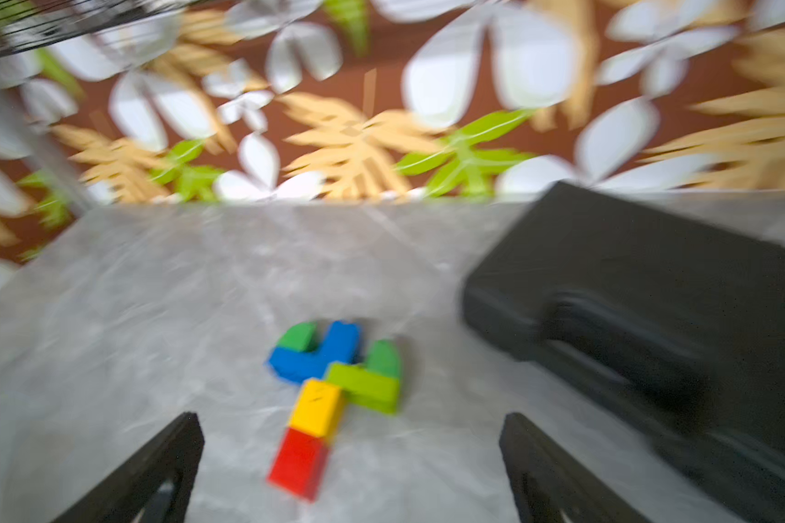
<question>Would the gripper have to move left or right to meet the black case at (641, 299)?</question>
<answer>right</answer>
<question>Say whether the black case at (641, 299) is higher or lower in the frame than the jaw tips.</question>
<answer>higher</answer>
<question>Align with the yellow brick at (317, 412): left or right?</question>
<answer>left</answer>
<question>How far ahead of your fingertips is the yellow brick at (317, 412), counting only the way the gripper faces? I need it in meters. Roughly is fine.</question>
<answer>0.11 m</answer>
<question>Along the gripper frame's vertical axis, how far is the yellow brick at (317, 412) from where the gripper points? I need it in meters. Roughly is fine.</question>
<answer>down by 0.14 m</answer>
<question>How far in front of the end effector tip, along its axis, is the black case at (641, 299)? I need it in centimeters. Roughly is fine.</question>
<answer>13 cm</answer>
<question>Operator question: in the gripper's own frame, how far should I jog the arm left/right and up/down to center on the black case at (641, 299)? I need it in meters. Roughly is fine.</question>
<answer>right by 0.22 m, down by 0.04 m</answer>
